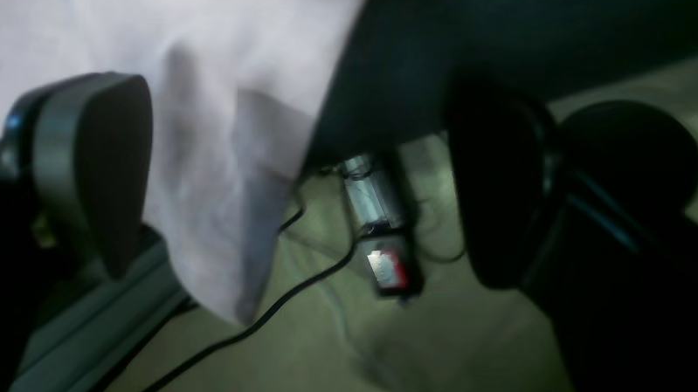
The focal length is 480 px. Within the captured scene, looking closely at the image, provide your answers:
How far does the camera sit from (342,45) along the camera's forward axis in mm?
122

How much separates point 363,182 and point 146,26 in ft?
2.412

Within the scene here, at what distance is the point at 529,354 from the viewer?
0.932 m

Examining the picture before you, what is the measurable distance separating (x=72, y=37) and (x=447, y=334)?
35.89 inches

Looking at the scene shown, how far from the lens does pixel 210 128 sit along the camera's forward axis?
0.130 meters

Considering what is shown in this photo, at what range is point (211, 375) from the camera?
1.224 metres

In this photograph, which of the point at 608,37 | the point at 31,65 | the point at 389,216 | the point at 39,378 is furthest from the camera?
the point at 389,216

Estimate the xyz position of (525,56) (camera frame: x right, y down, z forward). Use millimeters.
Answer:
(41, -33, 116)

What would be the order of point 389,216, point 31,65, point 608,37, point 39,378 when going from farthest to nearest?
point 389,216 > point 39,378 > point 31,65 > point 608,37

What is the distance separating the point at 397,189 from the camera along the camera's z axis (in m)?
0.867

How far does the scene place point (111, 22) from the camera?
14.0 cm

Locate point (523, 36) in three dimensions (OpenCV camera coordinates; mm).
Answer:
(41, -38, 115)

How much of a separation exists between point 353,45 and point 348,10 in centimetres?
1.1

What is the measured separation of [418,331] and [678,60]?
915 millimetres

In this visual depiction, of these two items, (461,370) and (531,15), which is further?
(461,370)

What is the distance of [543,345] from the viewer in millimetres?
917

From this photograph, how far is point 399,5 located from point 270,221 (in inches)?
2.71

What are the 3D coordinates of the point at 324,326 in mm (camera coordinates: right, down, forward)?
(-56, 272, 1042)

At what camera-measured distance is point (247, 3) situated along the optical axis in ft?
0.408

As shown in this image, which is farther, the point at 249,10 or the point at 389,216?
the point at 389,216

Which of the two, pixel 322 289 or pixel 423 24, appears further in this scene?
pixel 322 289

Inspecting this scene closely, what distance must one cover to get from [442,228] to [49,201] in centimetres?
83.5

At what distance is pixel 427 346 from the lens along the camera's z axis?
3.228 feet
